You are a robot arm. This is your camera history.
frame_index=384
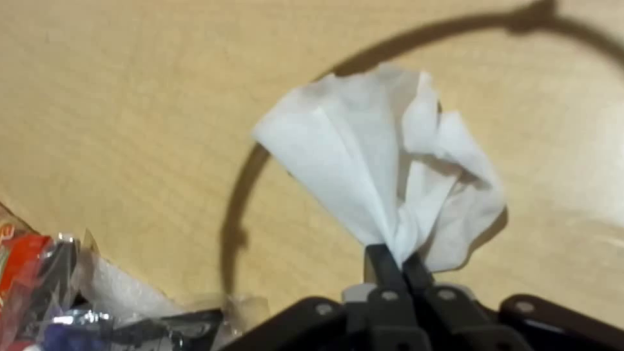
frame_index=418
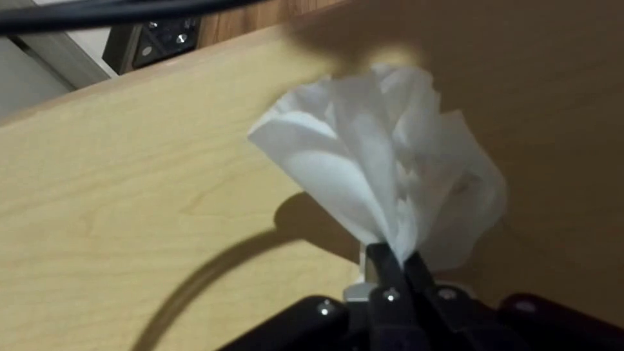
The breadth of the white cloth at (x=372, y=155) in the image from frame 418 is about 5 centimetres.
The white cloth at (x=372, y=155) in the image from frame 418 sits 15 centimetres from the camera.
